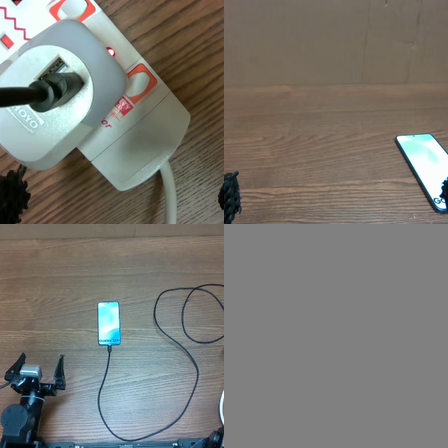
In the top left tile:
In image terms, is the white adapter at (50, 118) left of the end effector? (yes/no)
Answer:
Yes.
